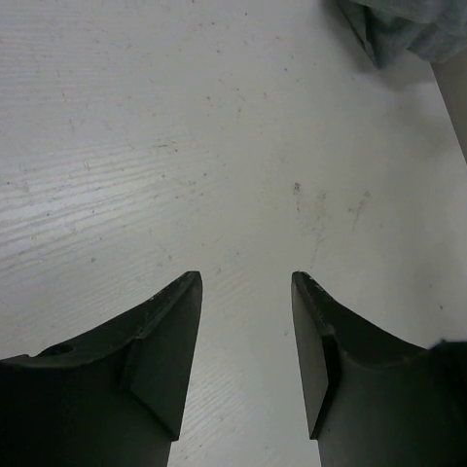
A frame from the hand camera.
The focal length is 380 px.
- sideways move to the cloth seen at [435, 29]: Right 20 cm
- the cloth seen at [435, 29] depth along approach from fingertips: 35 cm
